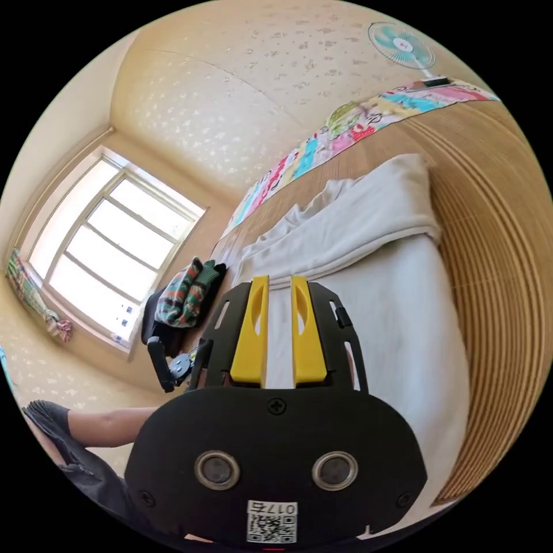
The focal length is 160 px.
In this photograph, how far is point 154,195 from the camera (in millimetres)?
1873

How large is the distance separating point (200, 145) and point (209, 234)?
1240mm

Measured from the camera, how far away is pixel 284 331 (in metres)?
0.301

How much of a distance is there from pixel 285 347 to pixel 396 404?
19.9cm

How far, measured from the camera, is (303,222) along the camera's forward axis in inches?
16.49

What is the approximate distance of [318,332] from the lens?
0.256 ft

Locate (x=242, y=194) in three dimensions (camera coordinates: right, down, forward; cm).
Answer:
(-50.3, -130.6, 215.0)

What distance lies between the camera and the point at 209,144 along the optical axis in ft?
4.827

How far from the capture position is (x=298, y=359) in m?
0.066

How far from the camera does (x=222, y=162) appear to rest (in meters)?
1.701

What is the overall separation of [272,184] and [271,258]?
0.973m

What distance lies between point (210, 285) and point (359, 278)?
68.3 cm

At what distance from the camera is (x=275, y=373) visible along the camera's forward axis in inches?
10.23

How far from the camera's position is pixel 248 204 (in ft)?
4.698

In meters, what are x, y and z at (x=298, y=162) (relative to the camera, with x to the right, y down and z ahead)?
(0.157, -0.863, 0.969)

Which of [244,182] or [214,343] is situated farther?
[244,182]

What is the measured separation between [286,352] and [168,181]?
9.078 feet

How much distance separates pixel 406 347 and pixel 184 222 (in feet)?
9.110

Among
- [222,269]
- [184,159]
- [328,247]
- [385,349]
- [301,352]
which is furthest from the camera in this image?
[184,159]

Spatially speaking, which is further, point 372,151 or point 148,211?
point 148,211

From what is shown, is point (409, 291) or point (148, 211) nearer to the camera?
point (409, 291)

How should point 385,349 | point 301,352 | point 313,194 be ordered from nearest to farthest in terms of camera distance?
point 301,352 → point 385,349 → point 313,194

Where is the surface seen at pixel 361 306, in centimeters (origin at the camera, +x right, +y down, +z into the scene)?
(12.1, 3.3, 21.0)
